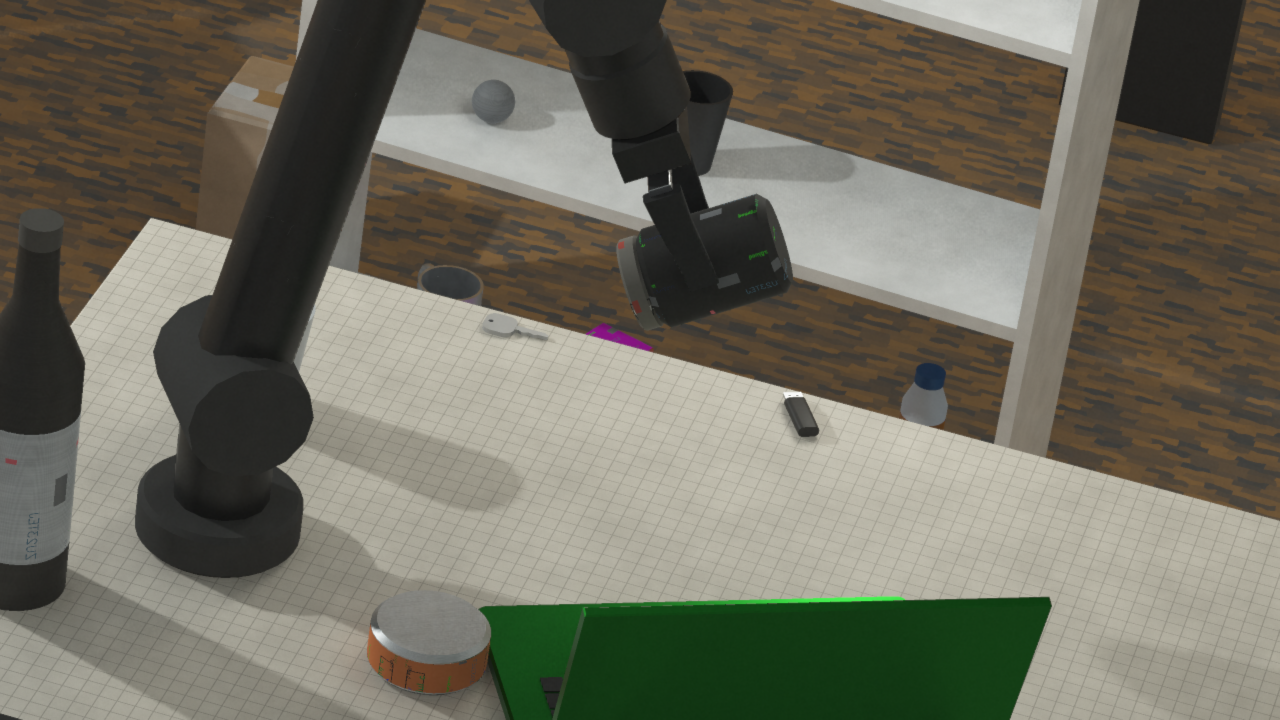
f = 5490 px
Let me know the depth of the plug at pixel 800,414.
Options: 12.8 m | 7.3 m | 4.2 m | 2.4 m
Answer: 4.2 m
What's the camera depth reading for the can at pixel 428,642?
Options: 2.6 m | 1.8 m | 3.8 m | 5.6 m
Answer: 3.8 m
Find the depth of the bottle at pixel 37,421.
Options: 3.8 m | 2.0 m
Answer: 3.8 m
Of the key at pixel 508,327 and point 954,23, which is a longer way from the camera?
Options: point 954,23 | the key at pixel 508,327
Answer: point 954,23
